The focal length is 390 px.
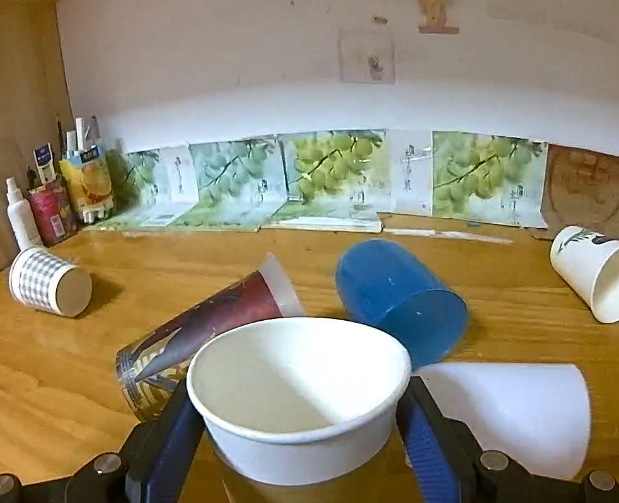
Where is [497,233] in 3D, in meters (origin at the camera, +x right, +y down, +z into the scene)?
(0.223, -0.024, 0.426)

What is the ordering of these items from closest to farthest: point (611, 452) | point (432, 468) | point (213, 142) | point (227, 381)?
point (432, 468)
point (227, 381)
point (611, 452)
point (213, 142)

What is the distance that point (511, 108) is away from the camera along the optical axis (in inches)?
16.44

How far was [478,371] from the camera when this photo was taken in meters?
0.17

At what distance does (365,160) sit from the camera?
0.51 m

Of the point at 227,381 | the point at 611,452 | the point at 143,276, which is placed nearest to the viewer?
the point at 227,381

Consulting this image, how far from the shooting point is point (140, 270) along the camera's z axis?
1.392ft

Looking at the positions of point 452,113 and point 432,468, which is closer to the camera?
point 432,468

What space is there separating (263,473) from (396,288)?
171mm

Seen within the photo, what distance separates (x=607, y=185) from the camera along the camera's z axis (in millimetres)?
408

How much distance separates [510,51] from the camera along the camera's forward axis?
1.264ft

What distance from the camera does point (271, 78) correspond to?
19.53 inches

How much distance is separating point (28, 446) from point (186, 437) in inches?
8.51

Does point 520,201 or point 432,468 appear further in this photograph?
point 520,201

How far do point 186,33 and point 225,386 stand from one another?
0.55m

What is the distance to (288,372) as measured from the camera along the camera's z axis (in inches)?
5.01

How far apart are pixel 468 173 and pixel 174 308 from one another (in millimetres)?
392

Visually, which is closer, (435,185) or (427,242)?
(427,242)

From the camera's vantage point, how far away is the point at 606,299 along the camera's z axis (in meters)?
0.26

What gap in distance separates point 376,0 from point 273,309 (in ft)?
1.36

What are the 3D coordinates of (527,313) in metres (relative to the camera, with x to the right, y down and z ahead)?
(0.184, 0.049, 0.288)

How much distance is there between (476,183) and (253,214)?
12.06 inches

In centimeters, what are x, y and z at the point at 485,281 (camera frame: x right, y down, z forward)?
(16.5, 2.6, 33.8)
